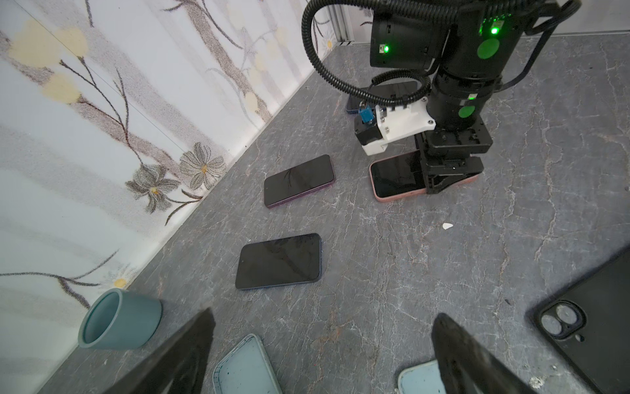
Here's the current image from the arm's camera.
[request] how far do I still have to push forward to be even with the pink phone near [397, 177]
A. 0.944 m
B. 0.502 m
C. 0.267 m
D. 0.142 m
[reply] C
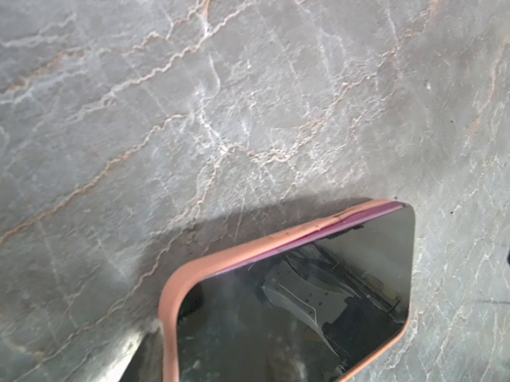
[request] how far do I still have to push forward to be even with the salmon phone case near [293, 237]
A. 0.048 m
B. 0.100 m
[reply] A
